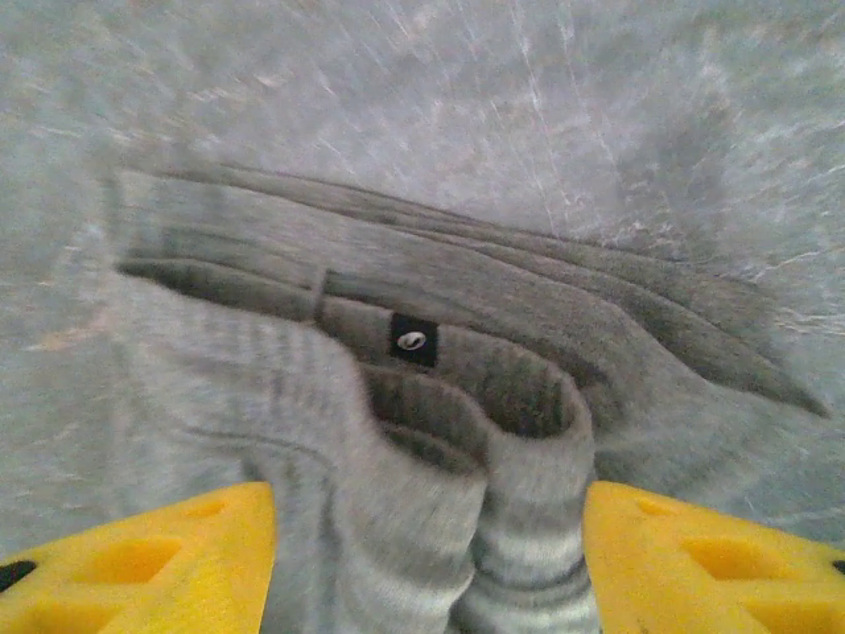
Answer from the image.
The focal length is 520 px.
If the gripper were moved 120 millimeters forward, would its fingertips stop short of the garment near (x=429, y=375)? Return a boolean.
False
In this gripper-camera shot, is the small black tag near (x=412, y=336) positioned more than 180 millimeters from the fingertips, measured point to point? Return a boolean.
False
